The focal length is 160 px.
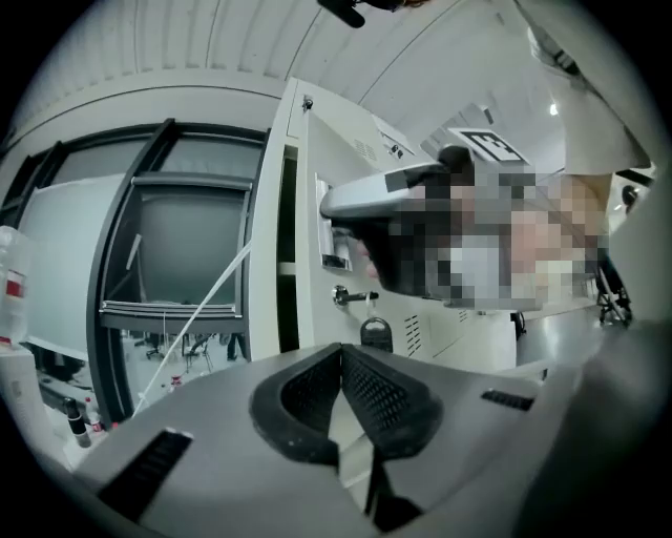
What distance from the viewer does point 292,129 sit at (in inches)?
10.04

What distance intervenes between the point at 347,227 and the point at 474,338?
59.1 centimetres

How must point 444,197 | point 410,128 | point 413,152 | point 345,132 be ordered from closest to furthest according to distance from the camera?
1. point 444,197
2. point 345,132
3. point 413,152
4. point 410,128

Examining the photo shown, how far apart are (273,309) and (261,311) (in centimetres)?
1.3

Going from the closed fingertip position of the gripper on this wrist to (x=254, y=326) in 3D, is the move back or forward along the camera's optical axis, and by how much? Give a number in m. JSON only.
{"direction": "forward", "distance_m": 0.038}

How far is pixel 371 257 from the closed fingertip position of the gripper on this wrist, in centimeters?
7.7

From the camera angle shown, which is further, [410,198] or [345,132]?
[345,132]

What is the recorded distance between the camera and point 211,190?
80.3 centimetres

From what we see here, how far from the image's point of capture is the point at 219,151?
958 millimetres

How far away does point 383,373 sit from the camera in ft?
0.23

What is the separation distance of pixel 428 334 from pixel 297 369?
27.2 centimetres

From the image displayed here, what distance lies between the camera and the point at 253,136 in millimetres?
1085

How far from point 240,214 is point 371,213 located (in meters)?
1.07

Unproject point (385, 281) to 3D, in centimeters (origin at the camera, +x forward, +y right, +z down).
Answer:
(14.4, 4.5, 1.3)

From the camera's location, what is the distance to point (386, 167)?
15.17 inches

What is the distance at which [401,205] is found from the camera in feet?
0.34

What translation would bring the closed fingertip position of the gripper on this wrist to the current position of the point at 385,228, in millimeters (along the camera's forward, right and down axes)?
(23, 34, -88)

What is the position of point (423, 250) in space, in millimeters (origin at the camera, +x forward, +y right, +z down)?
(120, 70, -14)

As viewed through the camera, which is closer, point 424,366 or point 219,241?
point 424,366

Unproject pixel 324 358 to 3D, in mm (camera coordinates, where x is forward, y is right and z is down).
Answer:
(92, -8, 58)

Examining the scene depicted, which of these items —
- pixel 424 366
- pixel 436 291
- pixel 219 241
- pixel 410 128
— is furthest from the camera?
pixel 410 128

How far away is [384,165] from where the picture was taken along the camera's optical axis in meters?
0.38

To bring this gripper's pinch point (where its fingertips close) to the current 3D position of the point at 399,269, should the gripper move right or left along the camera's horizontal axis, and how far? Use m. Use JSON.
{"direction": "right", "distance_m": 0.047}

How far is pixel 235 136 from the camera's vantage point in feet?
3.32

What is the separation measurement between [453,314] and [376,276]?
13.66 inches

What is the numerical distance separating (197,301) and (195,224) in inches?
18.06

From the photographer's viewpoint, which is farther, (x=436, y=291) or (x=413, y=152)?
(x=413, y=152)
